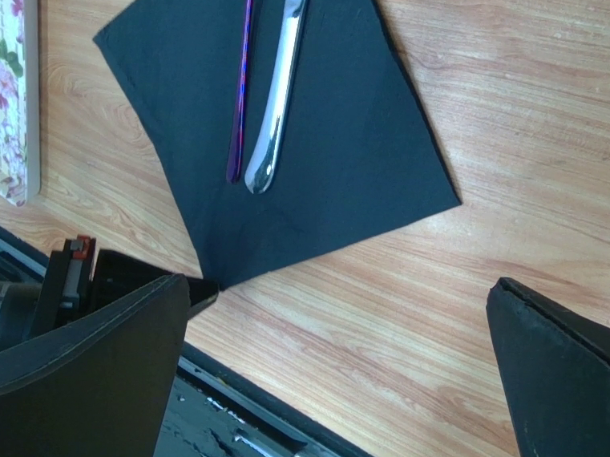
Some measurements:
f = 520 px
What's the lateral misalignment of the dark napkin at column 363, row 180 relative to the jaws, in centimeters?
1.5 cm right

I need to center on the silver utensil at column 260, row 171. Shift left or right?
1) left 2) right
1)

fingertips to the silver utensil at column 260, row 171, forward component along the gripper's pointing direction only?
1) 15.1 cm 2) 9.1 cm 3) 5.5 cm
1)

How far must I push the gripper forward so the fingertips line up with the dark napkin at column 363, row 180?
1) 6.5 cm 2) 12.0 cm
2)

